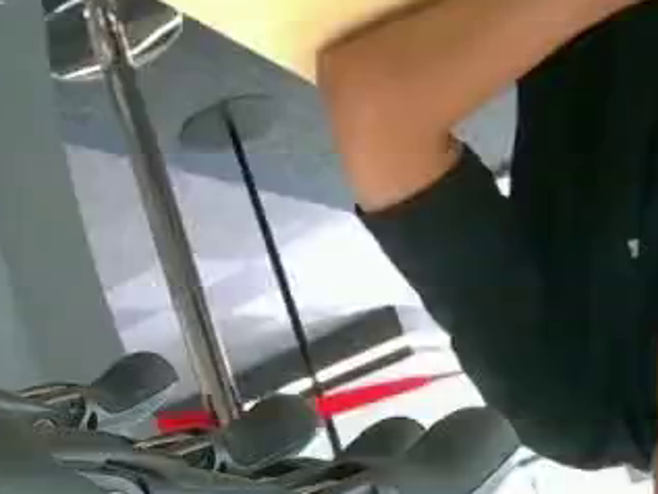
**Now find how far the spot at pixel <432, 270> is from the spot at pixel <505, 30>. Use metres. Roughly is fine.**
~0.19 m

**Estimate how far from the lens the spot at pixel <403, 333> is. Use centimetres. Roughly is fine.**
~538 cm

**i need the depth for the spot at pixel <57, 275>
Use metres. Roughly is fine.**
~1.29 m

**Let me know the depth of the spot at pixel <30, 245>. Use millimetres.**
~1269 mm

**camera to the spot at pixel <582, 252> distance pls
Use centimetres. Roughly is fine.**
~72 cm

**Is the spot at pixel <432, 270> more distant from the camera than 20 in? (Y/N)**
Y

